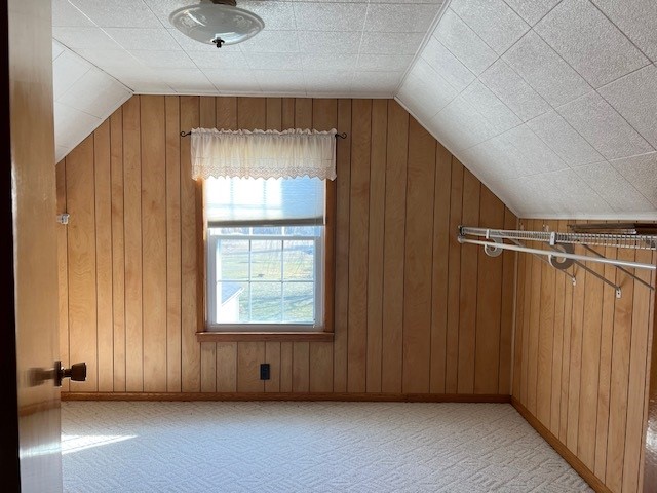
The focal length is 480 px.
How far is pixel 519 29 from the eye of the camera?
1.66 metres

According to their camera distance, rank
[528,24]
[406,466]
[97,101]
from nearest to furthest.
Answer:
[528,24]
[406,466]
[97,101]

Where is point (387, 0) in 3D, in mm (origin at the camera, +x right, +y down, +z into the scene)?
(233, -972, 1905)

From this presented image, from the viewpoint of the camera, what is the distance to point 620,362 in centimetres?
218

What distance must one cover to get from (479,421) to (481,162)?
1.67 metres

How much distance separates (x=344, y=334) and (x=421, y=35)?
2014 mm

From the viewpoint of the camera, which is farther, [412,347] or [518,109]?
[412,347]

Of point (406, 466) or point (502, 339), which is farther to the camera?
point (502, 339)

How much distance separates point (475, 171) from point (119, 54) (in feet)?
7.47

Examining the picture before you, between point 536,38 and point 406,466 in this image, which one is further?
point 406,466

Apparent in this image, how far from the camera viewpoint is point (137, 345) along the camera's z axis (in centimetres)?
339

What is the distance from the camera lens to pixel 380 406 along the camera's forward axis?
11.0ft

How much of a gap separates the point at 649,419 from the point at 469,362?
2634 mm

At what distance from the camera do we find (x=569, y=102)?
1772mm

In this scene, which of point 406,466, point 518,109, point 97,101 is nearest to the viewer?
point 518,109

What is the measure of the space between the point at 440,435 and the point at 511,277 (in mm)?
1208

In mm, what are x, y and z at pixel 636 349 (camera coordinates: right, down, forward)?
(1317, 440, 2057)

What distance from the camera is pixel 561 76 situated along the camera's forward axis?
1692mm

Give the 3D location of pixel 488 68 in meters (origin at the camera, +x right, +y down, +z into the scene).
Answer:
(0.67, -0.75, 2.04)

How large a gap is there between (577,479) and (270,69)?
9.02ft

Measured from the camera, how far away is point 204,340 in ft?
11.1

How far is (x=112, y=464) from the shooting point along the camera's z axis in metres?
2.58

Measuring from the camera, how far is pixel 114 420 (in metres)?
3.11
